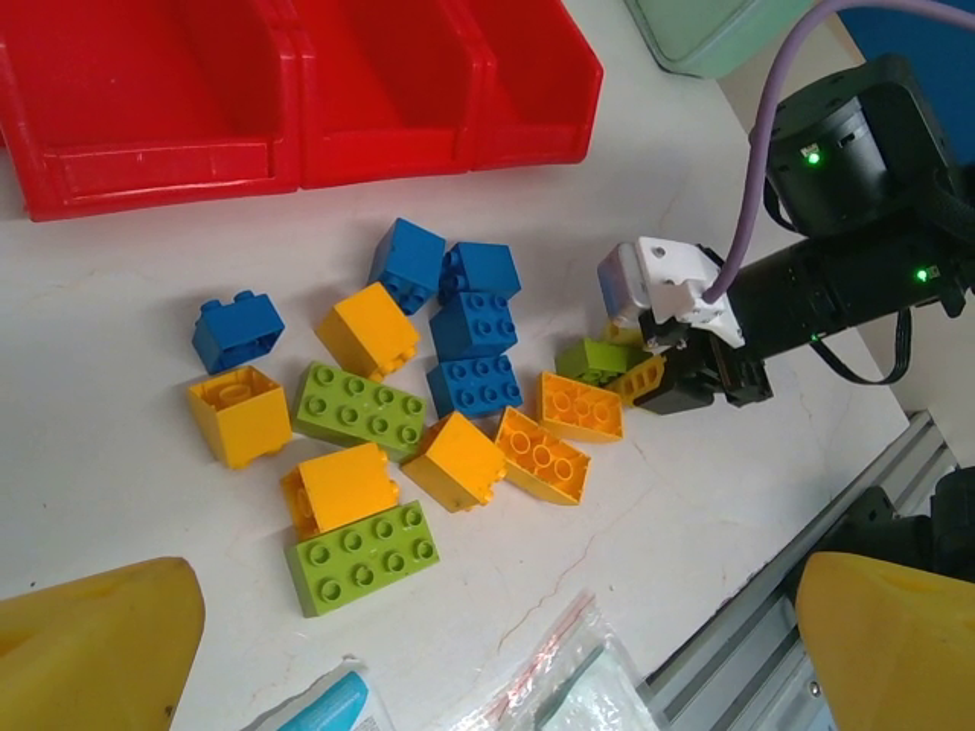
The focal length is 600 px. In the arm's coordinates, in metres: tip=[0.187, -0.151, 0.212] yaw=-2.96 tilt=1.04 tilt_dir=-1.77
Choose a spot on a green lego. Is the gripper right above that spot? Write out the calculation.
Green lego: at (363, 556)
Where the gripper would land: (235, 641)
Gap right in the image ≈ 0.045 m
Gap up in the image ≈ 0.035 m
Image right, in the arm's axes = (cos(yaw), sin(yaw)) = (cos(-2.96), sin(-2.96)) = (-0.984, -0.181)
Image up, in the arm's axes = (-sin(yaw), cos(yaw)) = (0.181, -0.984)
Move = gap right × image right + gap up × image up = 0.045 × (-0.984, -0.181) + 0.035 × (0.181, -0.984) = (-0.038, -0.043) m
Goal = tip + move = (0.187, -0.151) + (-0.038, -0.043) = (0.149, -0.194) m
Distance to move = √((-0.038)² + (-0.043)²) = 0.057 m
Lined up (within 0.02 m)? 0.057 ≥ 0.02, so no
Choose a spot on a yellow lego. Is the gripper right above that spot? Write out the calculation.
Yellow lego: at (238, 407)
Where the gripper would land: (235, 641)
Gap right in the image ≈ -0.020 m
Gap up in the image ≈ 0.089 m
Image right, in the arm's axes = (cos(yaw), sin(yaw)) = (cos(-2.96), sin(-2.96)) = (-0.984, -0.181)
Image up, in the arm's axes = (-sin(yaw), cos(yaw)) = (0.181, -0.984)
Move = gap right × image right + gap up × image up = -0.020 × (-0.984, -0.181) + 0.089 × (0.181, -0.984) = (0.036, -0.084) m
Goal = tip + move = (0.187, -0.151) + (0.036, -0.084) = (0.223, -0.235) m
Distance to move = √(0.036² + (-0.084)²) = 0.091 m
Lined up (within 0.02 m)? 0.091 ≥ 0.02, so no
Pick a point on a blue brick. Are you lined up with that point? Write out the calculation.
Blue brick: at (235, 334)
Where the gripper would land: (235, 641)
Gap right in the image ≈ -0.028 m
Gap up in the image ≈ 0.122 m
Image right, in the arm's axes = (cos(yaw), sin(yaw)) = (cos(-2.96), sin(-2.96)) = (-0.984, -0.181)
Image up, in the arm's axes = (-sin(yaw), cos(yaw)) = (0.181, -0.984)
Move = gap right × image right + gap up × image up = -0.028 × (-0.984, -0.181) + 0.122 × (0.181, -0.984) = (0.050, -0.115) m
Goal = tip + move = (0.187, -0.151) + (0.050, -0.115) = (0.237, -0.266) m
Distance to move = √(0.050² + (-0.115)²) = 0.125 m
Lined up (within 0.02 m)? 0.125 ≥ 0.02, so no
